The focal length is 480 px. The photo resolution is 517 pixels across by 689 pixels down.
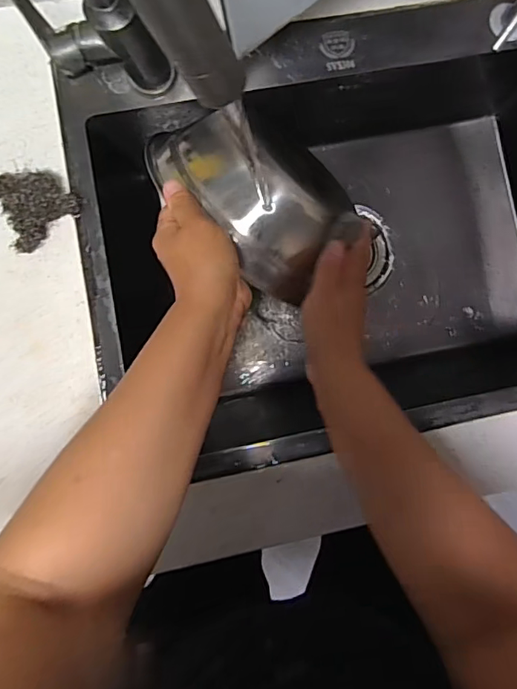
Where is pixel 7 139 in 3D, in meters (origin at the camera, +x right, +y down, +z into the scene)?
(-0.250, -0.209, 0.483)

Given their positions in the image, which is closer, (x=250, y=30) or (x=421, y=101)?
(x=250, y=30)

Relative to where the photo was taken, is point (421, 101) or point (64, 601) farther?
point (421, 101)

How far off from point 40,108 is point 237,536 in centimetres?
47.2

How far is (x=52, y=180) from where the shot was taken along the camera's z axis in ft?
1.522

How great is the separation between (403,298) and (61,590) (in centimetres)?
54.6

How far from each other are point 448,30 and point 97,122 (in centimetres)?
39.4

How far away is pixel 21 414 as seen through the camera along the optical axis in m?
0.508

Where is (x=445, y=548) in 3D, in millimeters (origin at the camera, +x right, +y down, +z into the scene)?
(128, 132, 347)

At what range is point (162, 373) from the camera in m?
0.345

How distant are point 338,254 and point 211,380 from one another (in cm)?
15.4

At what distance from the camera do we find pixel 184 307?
0.359m

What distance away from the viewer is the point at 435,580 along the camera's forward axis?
34.7cm

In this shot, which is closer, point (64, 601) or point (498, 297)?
point (64, 601)

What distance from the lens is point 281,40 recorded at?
458 mm

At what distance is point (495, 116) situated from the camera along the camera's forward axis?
0.651 m

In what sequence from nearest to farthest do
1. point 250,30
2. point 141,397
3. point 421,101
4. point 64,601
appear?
point 250,30 → point 64,601 → point 141,397 → point 421,101

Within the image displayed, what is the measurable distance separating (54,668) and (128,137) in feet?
1.479

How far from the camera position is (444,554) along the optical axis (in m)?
0.346

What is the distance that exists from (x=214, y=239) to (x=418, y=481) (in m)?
0.230

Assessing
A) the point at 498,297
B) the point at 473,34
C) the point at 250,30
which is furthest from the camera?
the point at 498,297

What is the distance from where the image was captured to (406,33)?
45.7 centimetres

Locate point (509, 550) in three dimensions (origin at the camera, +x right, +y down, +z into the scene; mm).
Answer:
(169, 132, 337)
